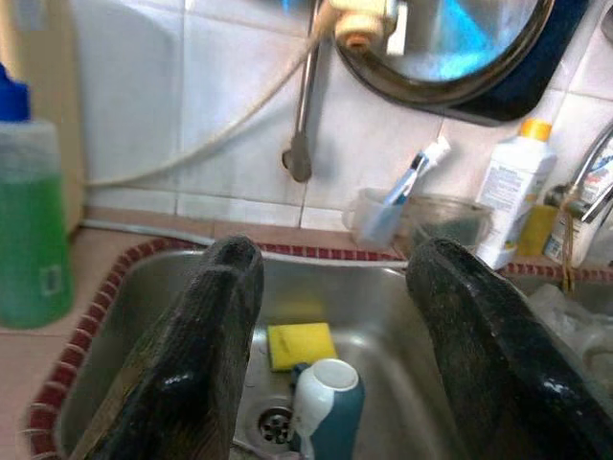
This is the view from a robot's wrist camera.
The camera sees the orange cap at pixel (535, 129) at a depth of 551 millimetres.
At full length, the yellow sponge at pixel (298, 344) measures close to 98 millimetres.
The estimated width of the yellow sponge at pixel (298, 344) is 60 millimetres.
Out of the green soap bottle at pixel (34, 240) and the drain at pixel (273, 421), the one further from the camera is the drain.
